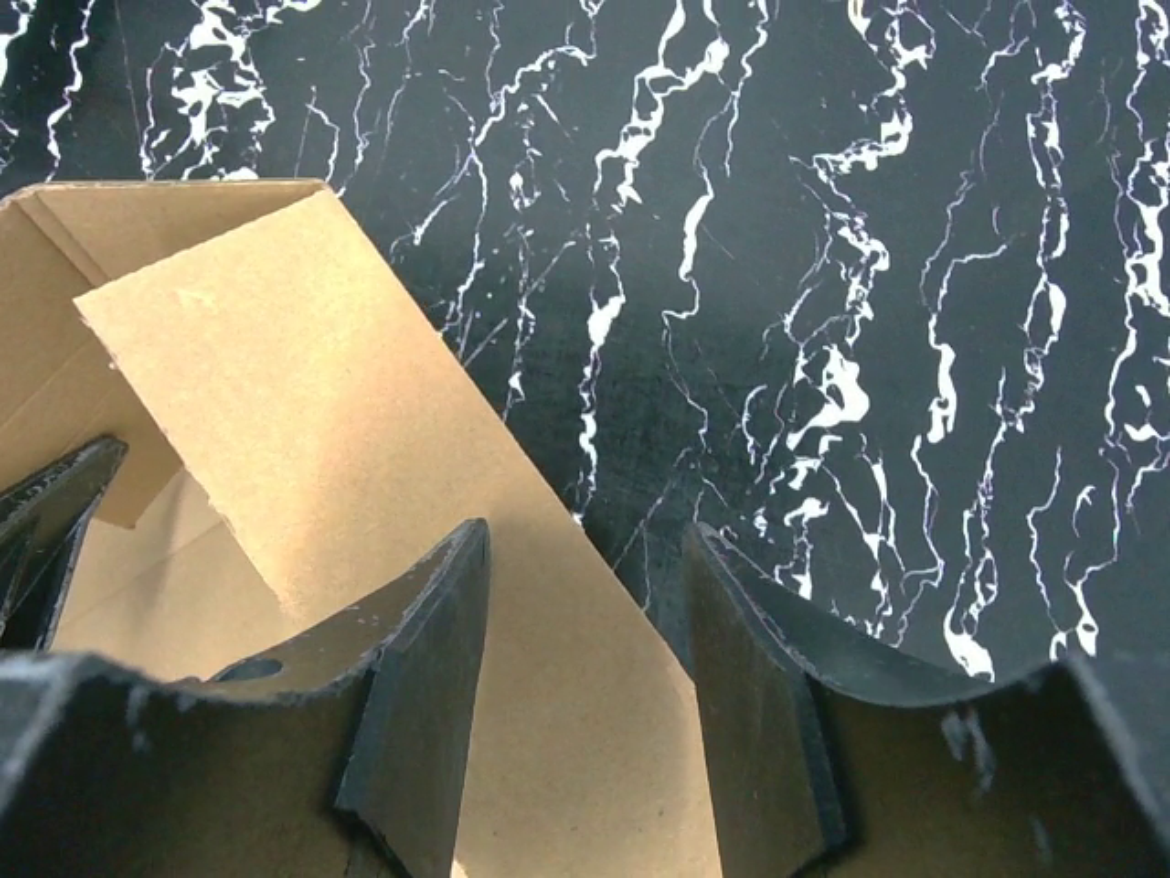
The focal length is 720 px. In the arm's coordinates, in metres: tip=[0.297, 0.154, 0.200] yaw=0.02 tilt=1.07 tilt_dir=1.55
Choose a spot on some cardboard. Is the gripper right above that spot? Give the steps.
Cardboard: at (311, 434)
Going straight down, the gripper lands at: (580, 545)
Offset right in the picture ≈ -0.058 m
Offset up in the picture ≈ 0.023 m
Picture right, in the arm's axes = (cos(yaw), sin(yaw)) = (cos(0.02), sin(0.02)) = (1.000, 0.020)
Picture up, in the arm's axes = (-sin(yaw), cos(yaw)) = (-0.020, 1.000)
Move = offset right * picture right + offset up * picture up = -0.058 * (1.000, 0.020) + 0.023 * (-0.020, 1.000) = (-0.058, 0.022) m
Target = tip + move = (0.297, 0.154) + (-0.058, 0.022) = (0.239, 0.176) m
Length of the move = sqrt((-0.058)^2 + 0.022^2) = 0.062 m
Lined up (within 0.02 m)? 0.062 >= 0.02, so no
